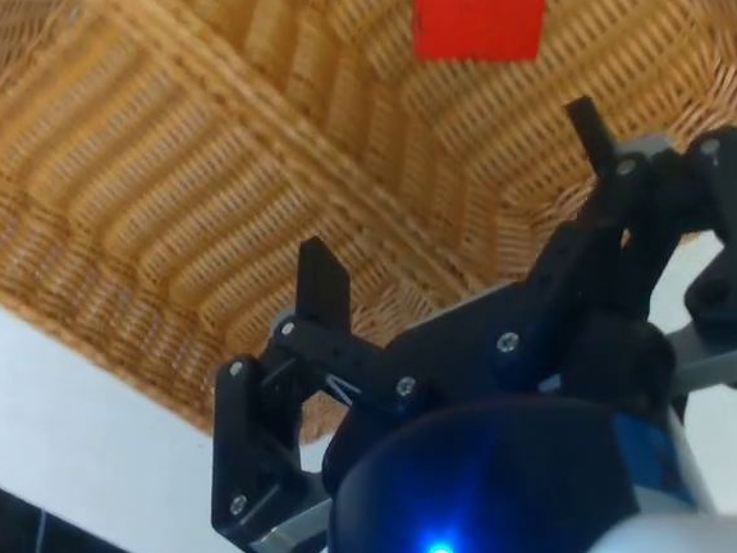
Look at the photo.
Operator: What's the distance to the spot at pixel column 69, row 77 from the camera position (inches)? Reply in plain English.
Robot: In camera coordinates, the spot at pixel column 69, row 77 has a depth of 15.3 inches.
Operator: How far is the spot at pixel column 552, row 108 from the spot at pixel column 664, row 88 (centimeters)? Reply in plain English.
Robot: Between the spot at pixel column 552, row 108 and the spot at pixel column 664, row 88, the distance is 5.2 centimeters.
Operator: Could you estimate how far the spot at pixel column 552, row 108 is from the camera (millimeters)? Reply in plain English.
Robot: Relative to the camera, the spot at pixel column 552, row 108 sits at a depth of 384 millimeters.
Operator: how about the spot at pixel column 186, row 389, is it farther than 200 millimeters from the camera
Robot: yes
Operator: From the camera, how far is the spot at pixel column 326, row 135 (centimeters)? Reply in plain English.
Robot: In this image, the depth of the spot at pixel column 326, row 135 is roughly 34.5 centimeters.
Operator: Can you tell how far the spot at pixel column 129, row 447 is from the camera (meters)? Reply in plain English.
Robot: Measured from the camera, the spot at pixel column 129, row 447 is 0.608 meters away.
